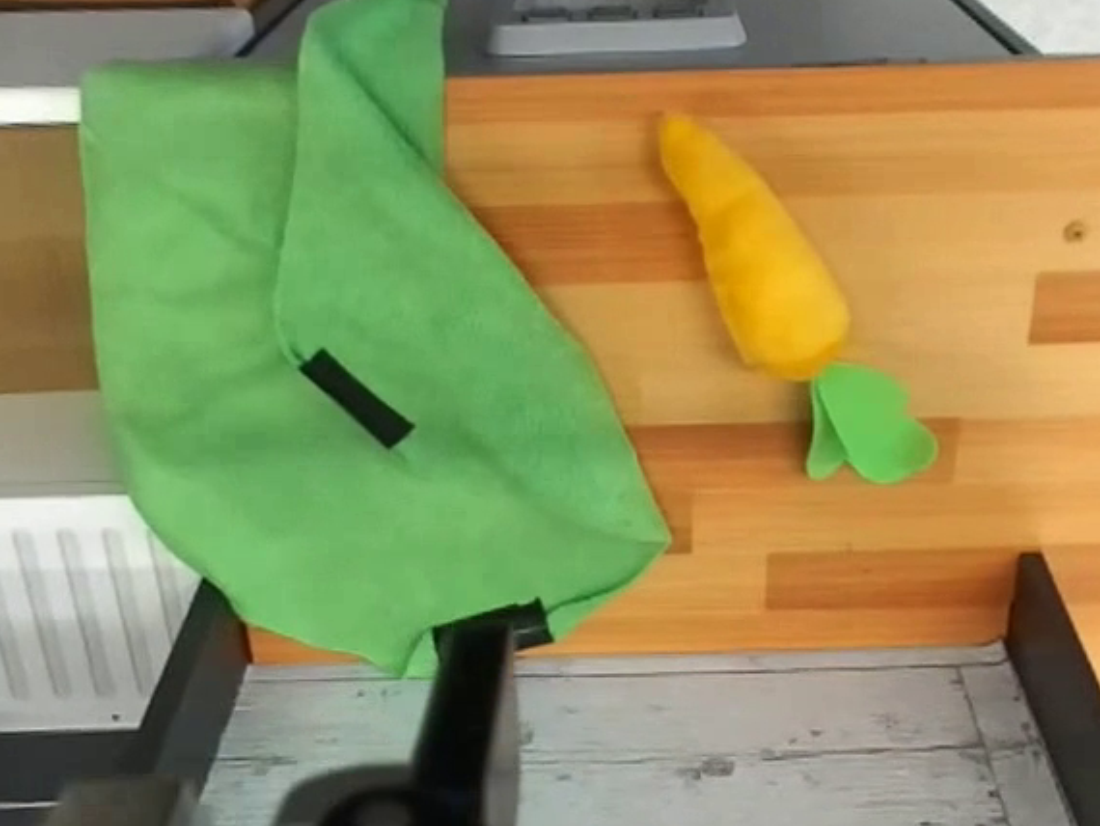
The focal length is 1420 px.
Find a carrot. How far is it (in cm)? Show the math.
Position in the image: (763, 273)
Edges: (665, 117), (888, 483)
Span in pixels = sqrt((888 - 665)^2 + (483 - 117)^2) = 429 px
True span: about 16.5 cm
Depth = focal length * true span / span in pixels = 1420 * 16.5 / 429 = 54.6 cm
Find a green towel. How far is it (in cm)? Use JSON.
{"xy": [342, 259], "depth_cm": 51.4}
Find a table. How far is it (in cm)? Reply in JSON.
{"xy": [1087, 471], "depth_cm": 58.2}
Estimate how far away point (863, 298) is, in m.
0.547
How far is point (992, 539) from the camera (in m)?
0.598
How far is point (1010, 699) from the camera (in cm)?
60.0
